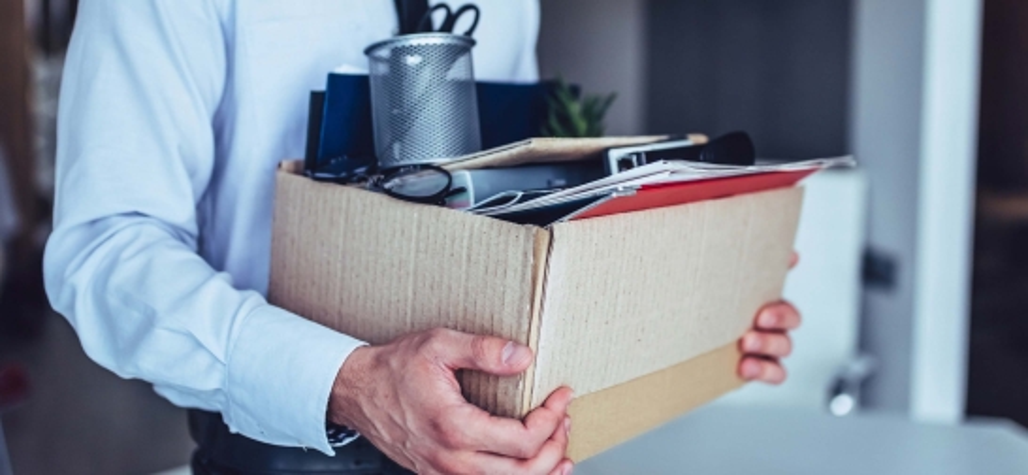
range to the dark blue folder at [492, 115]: 1225 mm.
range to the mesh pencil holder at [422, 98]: 1083 mm.
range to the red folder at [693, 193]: 1043 mm.
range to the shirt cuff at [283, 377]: 1040 mm.
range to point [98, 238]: 1102 mm.
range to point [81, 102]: 1120 mm.
